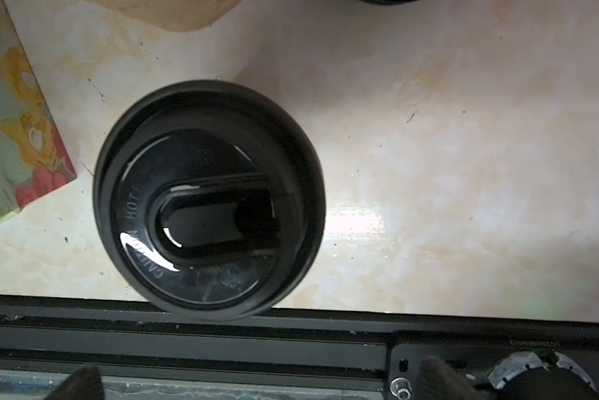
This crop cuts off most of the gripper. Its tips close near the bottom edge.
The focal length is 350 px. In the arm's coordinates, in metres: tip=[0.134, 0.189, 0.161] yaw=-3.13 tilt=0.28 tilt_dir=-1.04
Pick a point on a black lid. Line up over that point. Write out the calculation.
Black lid: at (207, 175)
Where the gripper would land: (266, 306)
Offset right in the image ~ -0.019 m
Offset up in the image ~ 0.044 m
Image right, in the arm's axes = (cos(yaw), sin(yaw)) = (cos(-3.13), sin(-3.13)) = (-1.000, -0.012)
Image up, in the arm's axes = (-sin(yaw), cos(yaw)) = (0.012, -1.000)
Move = offset right * image right + offset up * image up = -0.019 * (-1.000, -0.012) + 0.044 * (0.012, -1.000) = (0.020, -0.044) m
Target = tip + move = (0.134, 0.189) + (0.020, -0.044) = (0.154, 0.145) m
Distance to move = sqrt(0.020**2 + (-0.044)**2) = 0.048 m
Lined up to begin with (within 0.02 m)? 0.048 >= 0.02, so no
